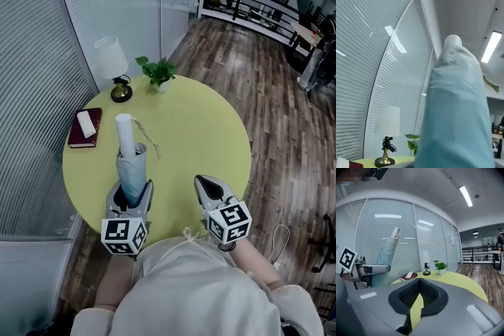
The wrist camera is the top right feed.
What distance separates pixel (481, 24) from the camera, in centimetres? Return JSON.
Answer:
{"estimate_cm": 250}
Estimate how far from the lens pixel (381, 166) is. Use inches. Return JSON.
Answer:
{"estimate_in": 21}
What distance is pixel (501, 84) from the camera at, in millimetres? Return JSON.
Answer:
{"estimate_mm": 3309}
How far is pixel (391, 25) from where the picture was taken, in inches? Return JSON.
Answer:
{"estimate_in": 36}
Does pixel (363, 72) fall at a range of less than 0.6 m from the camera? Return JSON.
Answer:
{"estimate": false}
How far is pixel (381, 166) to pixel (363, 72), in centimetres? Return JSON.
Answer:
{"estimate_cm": 61}
